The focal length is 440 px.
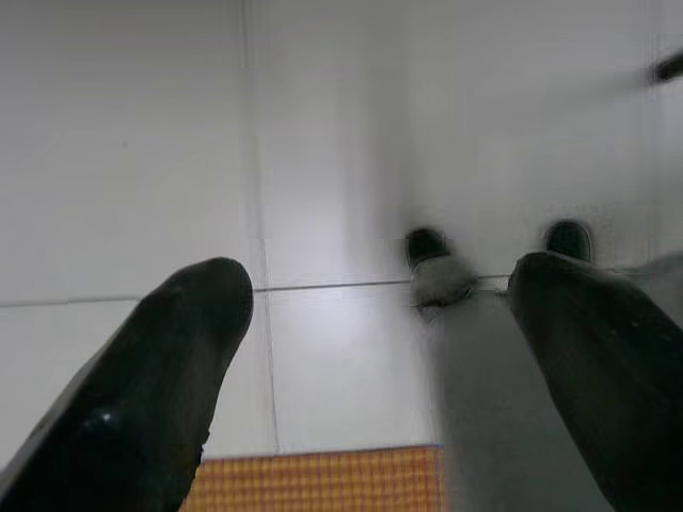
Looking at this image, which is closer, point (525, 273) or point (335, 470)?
point (525, 273)

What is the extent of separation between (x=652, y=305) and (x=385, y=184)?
0.560 m

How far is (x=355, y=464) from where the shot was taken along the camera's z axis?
68.1 cm

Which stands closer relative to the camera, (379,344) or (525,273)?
(525,273)

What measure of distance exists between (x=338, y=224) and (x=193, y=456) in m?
0.561

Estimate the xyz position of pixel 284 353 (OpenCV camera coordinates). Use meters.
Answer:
(-0.093, 0.146, 0.655)

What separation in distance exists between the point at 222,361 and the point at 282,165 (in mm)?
561

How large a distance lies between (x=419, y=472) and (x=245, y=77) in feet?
2.129

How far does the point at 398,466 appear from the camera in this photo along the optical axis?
677 millimetres

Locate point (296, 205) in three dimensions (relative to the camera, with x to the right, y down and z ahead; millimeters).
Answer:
(-72, -74, 627)

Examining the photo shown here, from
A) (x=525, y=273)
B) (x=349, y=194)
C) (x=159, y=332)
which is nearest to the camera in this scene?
(x=159, y=332)

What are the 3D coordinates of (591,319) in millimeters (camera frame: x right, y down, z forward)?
(41, 10, 71)

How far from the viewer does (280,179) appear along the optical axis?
624 mm

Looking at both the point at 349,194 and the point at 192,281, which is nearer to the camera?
the point at 192,281

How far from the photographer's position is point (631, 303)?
0.069 metres

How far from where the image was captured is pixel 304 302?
0.646m

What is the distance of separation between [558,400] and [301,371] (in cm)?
60.4

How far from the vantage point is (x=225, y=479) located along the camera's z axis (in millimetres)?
694

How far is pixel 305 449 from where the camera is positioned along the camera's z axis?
67.3 centimetres

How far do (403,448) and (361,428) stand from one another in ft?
0.258

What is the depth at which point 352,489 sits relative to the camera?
2.239ft

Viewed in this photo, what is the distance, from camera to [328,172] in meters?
0.619

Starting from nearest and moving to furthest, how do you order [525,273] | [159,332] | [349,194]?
[159,332], [525,273], [349,194]
